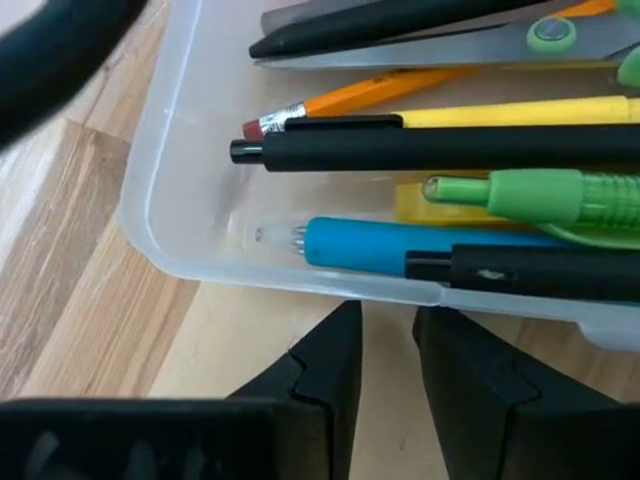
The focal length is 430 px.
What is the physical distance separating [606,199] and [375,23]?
0.074m

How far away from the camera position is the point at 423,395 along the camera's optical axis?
10.6 cm

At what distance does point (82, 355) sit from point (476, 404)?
12.5cm

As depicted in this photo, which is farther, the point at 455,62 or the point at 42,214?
the point at 42,214

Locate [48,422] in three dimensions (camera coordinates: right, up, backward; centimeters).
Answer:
(-2.2, -1.5, -3.6)

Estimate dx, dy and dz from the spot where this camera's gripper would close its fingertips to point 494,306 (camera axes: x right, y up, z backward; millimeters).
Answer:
(22, 5, 11)

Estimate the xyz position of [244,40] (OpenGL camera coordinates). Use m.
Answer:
(-0.025, 0.067, -0.148)

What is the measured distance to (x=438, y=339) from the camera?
8.5cm

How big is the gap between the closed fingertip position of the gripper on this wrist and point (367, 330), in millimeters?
10

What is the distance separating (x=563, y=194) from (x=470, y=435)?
5.0 cm

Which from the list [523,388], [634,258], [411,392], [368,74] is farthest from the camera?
[368,74]

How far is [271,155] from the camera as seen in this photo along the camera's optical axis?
11.3 cm

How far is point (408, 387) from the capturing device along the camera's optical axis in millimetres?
108

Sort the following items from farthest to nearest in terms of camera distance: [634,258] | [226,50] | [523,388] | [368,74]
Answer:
[226,50], [368,74], [634,258], [523,388]

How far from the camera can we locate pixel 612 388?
93 millimetres

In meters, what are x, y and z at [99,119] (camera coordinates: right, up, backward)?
(-0.080, 0.044, -0.164)

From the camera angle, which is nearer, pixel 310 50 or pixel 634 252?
pixel 634 252

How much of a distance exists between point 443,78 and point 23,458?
0.117 meters

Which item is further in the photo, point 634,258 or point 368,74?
point 368,74

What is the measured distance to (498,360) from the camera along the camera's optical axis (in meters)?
0.069

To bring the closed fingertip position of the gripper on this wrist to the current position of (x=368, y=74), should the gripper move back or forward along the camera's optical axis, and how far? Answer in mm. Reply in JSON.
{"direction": "forward", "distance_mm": 20}

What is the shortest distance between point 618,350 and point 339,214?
0.251 feet

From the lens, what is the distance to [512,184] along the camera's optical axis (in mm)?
87

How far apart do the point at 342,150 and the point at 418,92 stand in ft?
0.113

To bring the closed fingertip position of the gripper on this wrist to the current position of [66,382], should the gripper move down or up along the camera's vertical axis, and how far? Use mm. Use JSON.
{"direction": "down", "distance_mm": 24}

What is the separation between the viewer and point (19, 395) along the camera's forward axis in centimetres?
14.5

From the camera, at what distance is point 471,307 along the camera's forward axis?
0.325ft
